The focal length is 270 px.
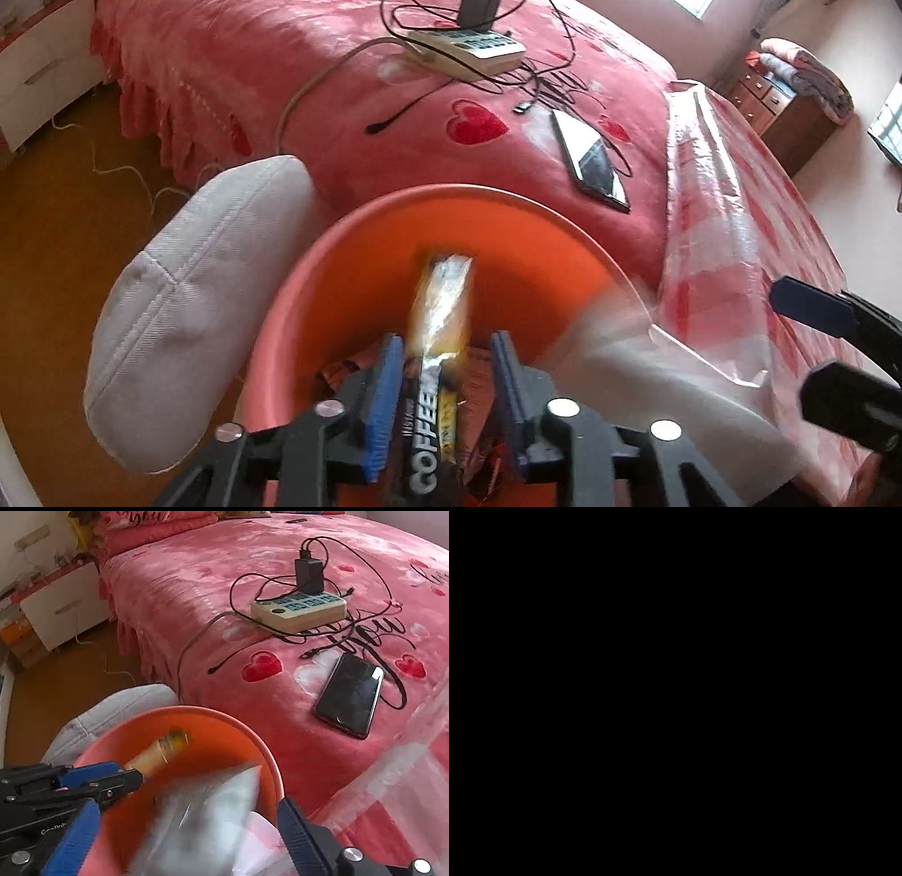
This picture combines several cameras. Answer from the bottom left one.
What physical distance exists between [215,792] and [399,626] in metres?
0.446

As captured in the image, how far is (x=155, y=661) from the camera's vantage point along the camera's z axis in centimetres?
67.5

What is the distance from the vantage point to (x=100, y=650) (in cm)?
135.6

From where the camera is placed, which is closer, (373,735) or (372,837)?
(372,837)

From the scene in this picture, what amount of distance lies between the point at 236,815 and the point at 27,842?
128 millimetres

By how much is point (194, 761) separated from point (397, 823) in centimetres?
24.0

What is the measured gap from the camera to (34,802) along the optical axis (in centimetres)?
11.7

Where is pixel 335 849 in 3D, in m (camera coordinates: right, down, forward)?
(0.040, 0.050, 0.074)

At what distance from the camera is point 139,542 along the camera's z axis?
117.7 centimetres

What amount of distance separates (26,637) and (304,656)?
5.526 ft

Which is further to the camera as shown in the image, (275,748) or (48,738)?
(48,738)

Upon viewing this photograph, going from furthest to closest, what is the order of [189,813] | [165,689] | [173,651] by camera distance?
[173,651], [165,689], [189,813]

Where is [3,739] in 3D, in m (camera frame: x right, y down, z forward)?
(-1.111, 0.196, 0.991)

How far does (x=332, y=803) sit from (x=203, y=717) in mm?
156

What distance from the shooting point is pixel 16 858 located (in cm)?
5.3

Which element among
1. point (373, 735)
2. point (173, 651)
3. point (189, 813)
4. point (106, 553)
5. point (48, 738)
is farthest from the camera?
point (106, 553)

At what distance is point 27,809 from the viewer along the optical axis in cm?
10.5

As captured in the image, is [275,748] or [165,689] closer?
[275,748]

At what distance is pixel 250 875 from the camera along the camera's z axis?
0.115 metres

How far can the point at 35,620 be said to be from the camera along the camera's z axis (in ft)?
4.140

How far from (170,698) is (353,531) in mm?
1215

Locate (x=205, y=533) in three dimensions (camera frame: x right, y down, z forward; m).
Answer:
(-0.066, -0.800, 1.150)

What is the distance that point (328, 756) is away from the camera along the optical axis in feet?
0.807
